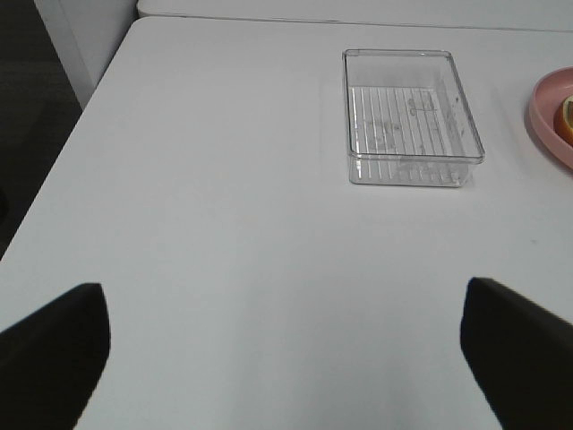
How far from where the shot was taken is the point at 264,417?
0.324 meters

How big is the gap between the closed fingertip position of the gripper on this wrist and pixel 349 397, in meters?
0.249

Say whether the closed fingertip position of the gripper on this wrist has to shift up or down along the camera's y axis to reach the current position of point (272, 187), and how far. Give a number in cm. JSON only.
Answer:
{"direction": "up", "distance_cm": 4.0}

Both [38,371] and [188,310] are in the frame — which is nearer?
[38,371]

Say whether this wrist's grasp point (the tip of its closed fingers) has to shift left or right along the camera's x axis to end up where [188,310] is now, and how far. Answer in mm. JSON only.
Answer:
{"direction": "left", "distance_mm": 82}

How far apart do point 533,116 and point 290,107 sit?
0.942ft

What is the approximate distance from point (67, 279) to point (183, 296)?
0.105 metres

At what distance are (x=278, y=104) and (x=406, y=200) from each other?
20.6cm

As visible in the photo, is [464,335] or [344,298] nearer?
[464,335]

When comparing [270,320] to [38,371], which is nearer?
[38,371]

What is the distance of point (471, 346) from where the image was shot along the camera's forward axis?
117mm

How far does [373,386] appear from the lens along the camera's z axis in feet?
1.113

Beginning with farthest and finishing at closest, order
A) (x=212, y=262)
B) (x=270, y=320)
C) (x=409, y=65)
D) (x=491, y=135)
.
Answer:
1. (x=409, y=65)
2. (x=491, y=135)
3. (x=212, y=262)
4. (x=270, y=320)

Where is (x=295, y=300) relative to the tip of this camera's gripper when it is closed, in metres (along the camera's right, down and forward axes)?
(0.010, 0.060, 0.264)

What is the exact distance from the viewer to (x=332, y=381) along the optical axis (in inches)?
13.44

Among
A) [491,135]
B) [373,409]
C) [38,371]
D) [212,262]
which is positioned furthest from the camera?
[491,135]

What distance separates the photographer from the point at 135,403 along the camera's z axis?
330 millimetres

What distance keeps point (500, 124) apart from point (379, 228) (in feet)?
0.758

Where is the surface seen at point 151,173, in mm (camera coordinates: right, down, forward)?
(-145, -24, 482)

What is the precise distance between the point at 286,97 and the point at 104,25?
0.890 feet

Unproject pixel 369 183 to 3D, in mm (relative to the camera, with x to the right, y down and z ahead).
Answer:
(91, -13, 476)

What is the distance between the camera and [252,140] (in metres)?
0.518

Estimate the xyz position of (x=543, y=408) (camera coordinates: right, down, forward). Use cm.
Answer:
(5.1, 4.3, 8.9)

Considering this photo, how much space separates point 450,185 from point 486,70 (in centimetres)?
23.5

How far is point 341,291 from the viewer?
0.391m

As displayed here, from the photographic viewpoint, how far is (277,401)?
331 millimetres

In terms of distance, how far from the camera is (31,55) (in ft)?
6.422
